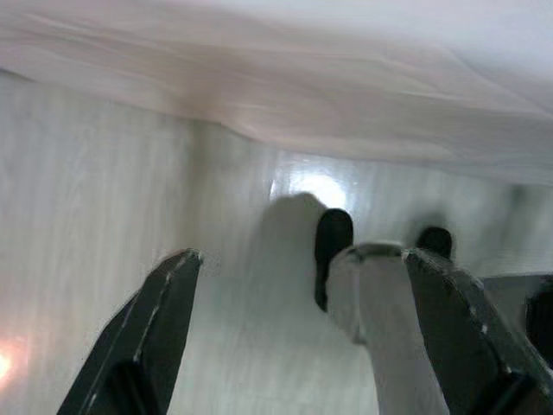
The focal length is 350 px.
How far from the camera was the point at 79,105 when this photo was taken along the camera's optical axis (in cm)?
61.4

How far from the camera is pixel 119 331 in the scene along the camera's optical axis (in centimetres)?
7.3

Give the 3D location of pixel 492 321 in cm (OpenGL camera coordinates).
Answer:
(4.6, -2.5, -7.5)

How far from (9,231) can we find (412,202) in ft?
2.418

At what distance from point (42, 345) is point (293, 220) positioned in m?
0.547

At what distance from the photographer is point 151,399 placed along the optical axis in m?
0.073

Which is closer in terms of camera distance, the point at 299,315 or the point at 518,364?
the point at 518,364

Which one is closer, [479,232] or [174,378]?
[174,378]

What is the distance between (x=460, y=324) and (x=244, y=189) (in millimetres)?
570

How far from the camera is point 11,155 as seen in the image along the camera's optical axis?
2.030ft

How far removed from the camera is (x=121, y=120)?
0.621 meters

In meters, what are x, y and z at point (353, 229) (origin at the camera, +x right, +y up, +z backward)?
(0.136, -0.042, -0.640)

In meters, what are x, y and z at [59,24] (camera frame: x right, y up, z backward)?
(-0.165, 0.136, -0.263)

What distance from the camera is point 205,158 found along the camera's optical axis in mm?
631

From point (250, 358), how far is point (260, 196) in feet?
1.031

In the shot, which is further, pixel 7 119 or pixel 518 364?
pixel 7 119

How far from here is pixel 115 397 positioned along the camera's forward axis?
6.7 centimetres

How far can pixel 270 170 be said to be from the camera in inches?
24.93

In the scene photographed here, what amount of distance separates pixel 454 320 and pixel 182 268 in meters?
0.070

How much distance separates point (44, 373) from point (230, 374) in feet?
1.207

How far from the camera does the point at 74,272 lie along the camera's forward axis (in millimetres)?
661
